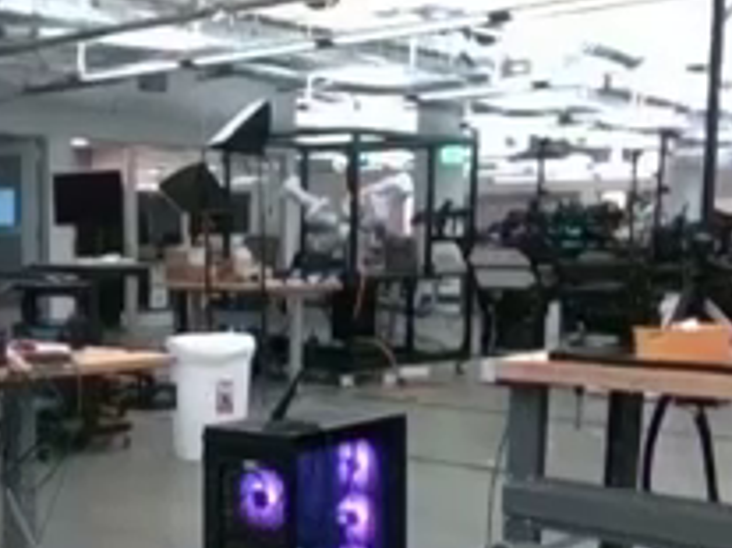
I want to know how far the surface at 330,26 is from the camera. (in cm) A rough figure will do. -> 533 cm
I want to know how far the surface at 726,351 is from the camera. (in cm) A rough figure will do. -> 218 cm
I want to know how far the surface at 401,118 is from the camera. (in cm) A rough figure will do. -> 547 cm
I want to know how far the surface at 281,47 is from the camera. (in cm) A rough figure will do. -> 531 cm
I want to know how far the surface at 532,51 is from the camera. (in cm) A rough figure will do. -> 549 cm
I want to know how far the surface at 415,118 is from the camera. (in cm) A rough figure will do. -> 549 cm
